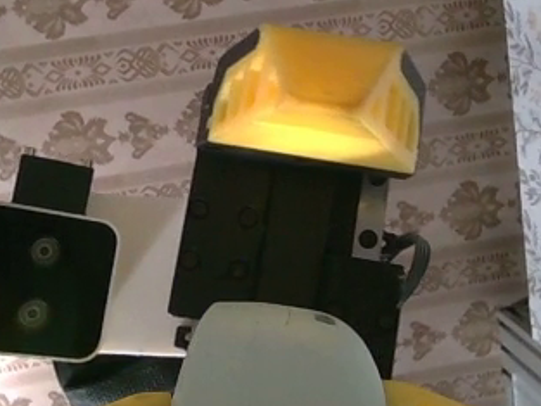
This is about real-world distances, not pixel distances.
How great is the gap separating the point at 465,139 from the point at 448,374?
0.274m

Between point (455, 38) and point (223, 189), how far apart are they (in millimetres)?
579

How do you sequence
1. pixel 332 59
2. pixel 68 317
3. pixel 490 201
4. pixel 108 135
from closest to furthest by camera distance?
pixel 332 59 < pixel 68 317 < pixel 108 135 < pixel 490 201

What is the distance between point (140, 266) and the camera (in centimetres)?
21.3

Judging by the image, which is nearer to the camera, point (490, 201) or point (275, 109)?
point (275, 109)

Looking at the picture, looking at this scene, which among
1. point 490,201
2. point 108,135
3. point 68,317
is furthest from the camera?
point 490,201

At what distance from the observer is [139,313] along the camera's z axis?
0.212 m

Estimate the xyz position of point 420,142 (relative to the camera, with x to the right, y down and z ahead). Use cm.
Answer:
(16.3, -6.6, 73.4)

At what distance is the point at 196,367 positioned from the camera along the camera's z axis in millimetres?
86

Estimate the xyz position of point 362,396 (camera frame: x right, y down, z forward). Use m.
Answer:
(0.011, 0.024, 0.086)

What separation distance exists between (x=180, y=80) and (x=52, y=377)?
0.346m

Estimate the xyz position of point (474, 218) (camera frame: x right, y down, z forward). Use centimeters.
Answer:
(22.8, 1.7, 76.0)

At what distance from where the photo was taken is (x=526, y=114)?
63.6cm

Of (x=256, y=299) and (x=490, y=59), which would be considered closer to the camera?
(x=256, y=299)

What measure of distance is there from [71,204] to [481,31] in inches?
24.16

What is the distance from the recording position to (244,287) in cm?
20.3

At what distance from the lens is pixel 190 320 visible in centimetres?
22.1

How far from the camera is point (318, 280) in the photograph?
0.201 m

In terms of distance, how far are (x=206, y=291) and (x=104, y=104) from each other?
0.513 meters

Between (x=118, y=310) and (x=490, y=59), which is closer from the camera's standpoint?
(x=118, y=310)

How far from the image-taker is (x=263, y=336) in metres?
0.090

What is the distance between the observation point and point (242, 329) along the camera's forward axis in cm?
9.1
